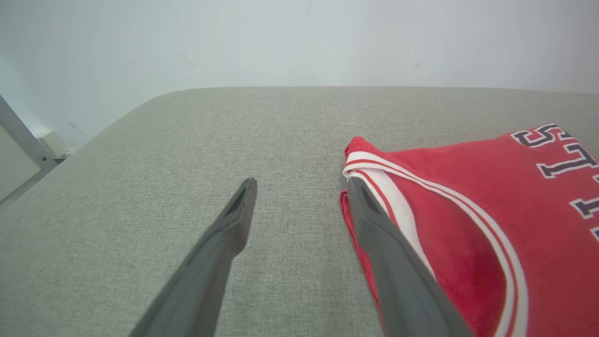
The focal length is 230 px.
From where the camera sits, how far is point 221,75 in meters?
0.605

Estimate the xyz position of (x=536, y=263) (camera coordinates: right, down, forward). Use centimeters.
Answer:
(14.4, 5.2, 13.3)

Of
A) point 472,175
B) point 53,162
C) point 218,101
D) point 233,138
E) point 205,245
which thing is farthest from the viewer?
point 53,162

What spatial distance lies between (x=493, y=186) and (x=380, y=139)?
118 mm

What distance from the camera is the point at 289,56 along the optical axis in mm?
571

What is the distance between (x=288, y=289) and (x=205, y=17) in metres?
0.629

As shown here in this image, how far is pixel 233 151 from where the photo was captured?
10.04 inches

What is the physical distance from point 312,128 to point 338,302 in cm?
20.1

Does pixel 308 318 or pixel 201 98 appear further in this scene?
pixel 201 98

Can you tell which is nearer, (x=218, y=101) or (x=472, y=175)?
(x=472, y=175)

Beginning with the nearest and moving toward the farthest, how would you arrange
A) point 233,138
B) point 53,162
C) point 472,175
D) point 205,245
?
point 205,245, point 472,175, point 233,138, point 53,162

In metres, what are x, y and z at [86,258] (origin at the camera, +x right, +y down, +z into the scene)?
(-0.170, 0.062, 0.172)

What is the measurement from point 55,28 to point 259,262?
0.833 m

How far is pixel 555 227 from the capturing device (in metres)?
0.144

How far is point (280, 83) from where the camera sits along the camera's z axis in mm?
610

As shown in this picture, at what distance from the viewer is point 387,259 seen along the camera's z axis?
0.072 m

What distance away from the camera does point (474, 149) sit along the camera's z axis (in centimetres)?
19.5

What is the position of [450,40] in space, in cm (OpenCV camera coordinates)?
(35.5, -33.2, 52.6)

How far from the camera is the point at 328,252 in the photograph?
0.550 ft

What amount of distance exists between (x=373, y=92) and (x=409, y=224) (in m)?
0.286

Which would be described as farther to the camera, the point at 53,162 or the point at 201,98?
the point at 53,162

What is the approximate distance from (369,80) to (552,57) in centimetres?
44.8

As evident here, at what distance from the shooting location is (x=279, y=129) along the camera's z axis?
287 millimetres
